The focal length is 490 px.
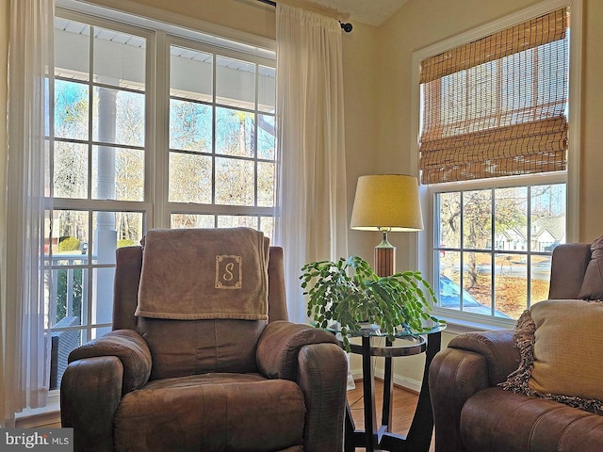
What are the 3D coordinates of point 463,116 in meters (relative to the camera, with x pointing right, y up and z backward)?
(0.98, 0.66, -2.97)

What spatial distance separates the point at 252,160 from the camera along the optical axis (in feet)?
10.1

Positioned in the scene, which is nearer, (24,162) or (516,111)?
(24,162)

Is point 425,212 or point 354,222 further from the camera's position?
point 425,212

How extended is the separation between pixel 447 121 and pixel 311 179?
92 cm

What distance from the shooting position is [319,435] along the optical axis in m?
1.65

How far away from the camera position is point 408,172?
10.8 feet

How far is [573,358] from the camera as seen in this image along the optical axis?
158cm

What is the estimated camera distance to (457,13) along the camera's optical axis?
9.78ft

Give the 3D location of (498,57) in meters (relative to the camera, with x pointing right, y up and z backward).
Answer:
(1.12, 0.95, -2.77)

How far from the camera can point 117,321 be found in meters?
2.11

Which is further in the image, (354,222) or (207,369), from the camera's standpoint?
(354,222)

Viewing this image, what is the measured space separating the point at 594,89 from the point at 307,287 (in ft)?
6.13

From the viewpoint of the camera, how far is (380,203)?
2330 millimetres

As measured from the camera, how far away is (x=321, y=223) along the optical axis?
308 cm

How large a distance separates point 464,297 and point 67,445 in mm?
2322

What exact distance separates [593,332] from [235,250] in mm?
1414

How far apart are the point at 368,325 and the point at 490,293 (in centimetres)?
115

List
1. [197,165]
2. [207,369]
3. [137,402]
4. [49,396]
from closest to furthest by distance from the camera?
[137,402] < [207,369] < [49,396] < [197,165]

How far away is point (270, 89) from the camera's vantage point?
316cm

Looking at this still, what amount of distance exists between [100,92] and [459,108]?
6.80ft

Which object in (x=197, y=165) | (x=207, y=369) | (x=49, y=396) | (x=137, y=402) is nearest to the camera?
(x=137, y=402)

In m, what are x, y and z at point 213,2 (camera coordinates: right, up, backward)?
(-0.51, 1.30, -2.84)
